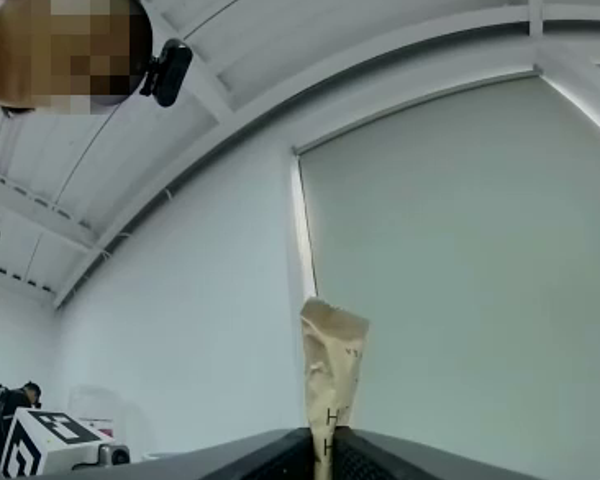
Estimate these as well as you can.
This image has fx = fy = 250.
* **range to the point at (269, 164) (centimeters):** 124.8
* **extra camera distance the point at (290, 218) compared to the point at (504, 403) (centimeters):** 63.2
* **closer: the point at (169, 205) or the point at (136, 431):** point at (136, 431)
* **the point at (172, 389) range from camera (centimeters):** 82.5
